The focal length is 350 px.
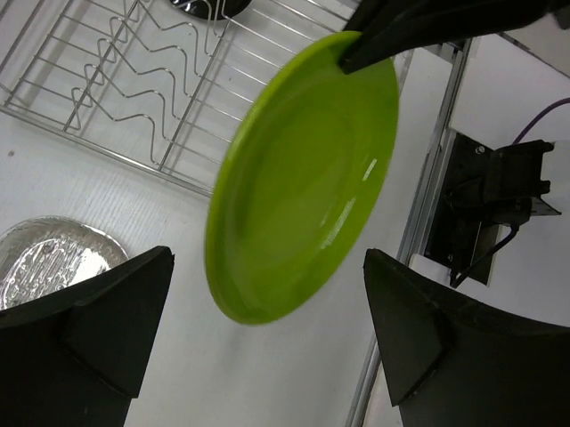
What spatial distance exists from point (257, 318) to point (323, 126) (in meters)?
0.104

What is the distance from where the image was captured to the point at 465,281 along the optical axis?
494 millimetres

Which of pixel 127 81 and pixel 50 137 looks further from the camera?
pixel 127 81

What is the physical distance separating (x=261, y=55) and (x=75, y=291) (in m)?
0.443

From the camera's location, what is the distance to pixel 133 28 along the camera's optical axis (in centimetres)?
43.2

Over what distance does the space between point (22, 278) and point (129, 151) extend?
177 mm

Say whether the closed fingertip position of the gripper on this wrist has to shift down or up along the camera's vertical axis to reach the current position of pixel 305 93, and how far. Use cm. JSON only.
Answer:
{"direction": "up", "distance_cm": 7.1}

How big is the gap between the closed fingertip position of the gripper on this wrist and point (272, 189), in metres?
0.041

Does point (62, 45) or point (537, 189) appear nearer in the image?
point (537, 189)

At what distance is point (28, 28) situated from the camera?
0.401m

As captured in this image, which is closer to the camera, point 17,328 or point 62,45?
point 17,328

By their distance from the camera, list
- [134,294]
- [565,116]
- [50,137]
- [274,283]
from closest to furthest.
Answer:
[134,294] → [274,283] → [50,137] → [565,116]

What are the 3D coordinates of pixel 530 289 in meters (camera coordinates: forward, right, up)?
(0.519, 0.379, -0.109)

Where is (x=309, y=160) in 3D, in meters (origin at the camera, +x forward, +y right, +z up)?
(0.191, 0.017, 0.031)

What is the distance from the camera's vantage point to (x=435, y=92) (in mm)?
531

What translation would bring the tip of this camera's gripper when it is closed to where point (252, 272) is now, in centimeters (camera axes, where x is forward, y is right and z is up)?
(3.0, -0.8, -1.2)

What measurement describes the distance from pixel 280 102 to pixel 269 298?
0.102 meters

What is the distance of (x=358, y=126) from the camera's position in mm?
202

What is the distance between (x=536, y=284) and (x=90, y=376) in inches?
24.47

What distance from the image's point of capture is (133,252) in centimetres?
39.8

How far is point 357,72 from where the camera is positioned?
0.543 ft

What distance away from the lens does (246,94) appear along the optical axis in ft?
1.492

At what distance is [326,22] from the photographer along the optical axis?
0.499 m

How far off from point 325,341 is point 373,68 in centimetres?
35.3

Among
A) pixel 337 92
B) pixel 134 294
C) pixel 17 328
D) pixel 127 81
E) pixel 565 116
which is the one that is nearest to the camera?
pixel 17 328

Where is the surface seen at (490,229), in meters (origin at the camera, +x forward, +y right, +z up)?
(0.510, 0.312, -0.018)

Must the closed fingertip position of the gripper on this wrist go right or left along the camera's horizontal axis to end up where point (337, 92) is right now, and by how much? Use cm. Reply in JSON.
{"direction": "right", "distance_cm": 3.5}
